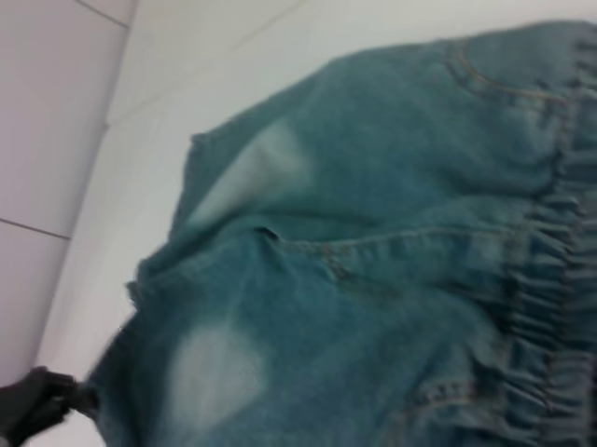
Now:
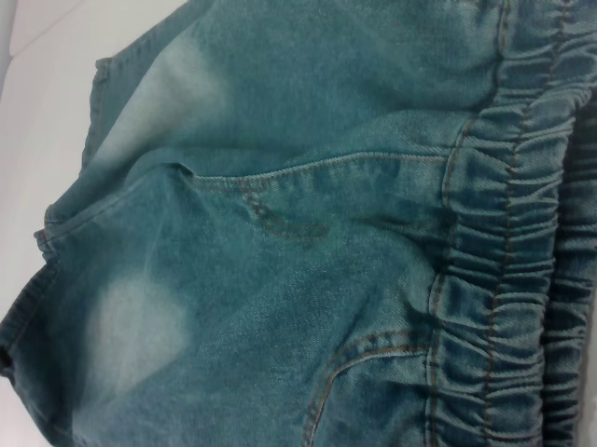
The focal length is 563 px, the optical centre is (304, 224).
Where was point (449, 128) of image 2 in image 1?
[514, 211]
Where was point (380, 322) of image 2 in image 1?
[447, 374]
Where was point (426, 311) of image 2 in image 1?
[491, 365]
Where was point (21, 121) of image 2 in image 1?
[113, 184]
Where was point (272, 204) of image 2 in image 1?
[351, 267]
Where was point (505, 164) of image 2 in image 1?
[563, 244]
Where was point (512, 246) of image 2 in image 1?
[569, 313]
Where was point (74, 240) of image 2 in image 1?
[162, 292]
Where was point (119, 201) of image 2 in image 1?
[208, 258]
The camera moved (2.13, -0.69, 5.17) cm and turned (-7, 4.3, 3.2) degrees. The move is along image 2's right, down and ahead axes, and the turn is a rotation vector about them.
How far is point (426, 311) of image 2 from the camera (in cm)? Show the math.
Same point in image 1: (491, 365)
Lens distortion: small
Without the rotation = (491, 365) rotated by (7, -4.3, -3.2) degrees = (447, 283)
Shift in y = 283 - 311 = -28 px
Pixels from centre = 283 - 224 = 59 px
Depth = (focal length · move down - pixels from centre · move ahead) / shift = (563 · (-0.69) - 59 · 5.17) / (-28) = (-388.47 - 305.03) / (-28) = -693.5 / (-28) = 24.8 cm
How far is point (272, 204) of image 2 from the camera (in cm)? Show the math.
Same point in image 1: (351, 267)
Lens distortion: small
Without the rotation = (351, 267) rotated by (7, -4.3, -3.2) degrees = (309, 197)
Shift in x = 309 - 272 = 37 px
Pixels from centre = 309 - 304 = 5 px
Depth = (focal length · move right - pixels from centre · move ahead) / shift = (563 · 2.13 - 5 · 5.17) / 37 = (1199.19 - 25.85) / 37 = 1173.34 / 37 = 31.7 cm
